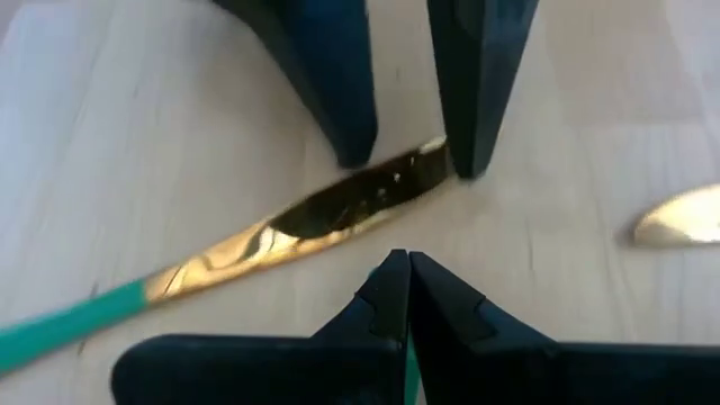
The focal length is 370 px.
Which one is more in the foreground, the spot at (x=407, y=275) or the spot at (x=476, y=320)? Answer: The spot at (x=476, y=320).
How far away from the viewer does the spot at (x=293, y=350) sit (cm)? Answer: About 4 cm.
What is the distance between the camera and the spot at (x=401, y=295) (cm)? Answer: About 8 cm.
